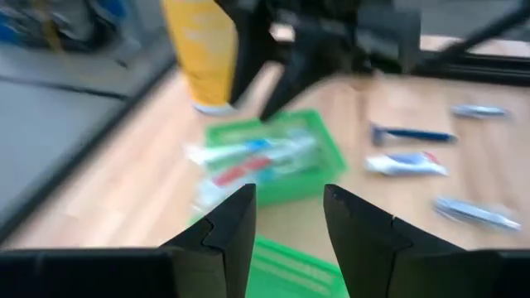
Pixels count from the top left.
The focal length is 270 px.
[request] How much should the hand move in the plane at right angles to the fingers to point right at the yellow bin at [201, 28]?
A: 10 cm to the right, then 9 cm down B: 10 cm to the left, then 9 cm up C: 10 cm to the left, then 9 cm down D: 10 cm to the right, then 9 cm up
[reply] B
[request] Please say distance from gripper finger tip until the toothpaste tube at [418, 162].
A: 31 cm B: 50 cm
[reply] A
[request] How far ahead of your fingertips is the yellow bin at [201, 28], counting only the way the gripper faces?
A: 90 cm B: 51 cm C: 16 cm D: 29 cm
[reply] D
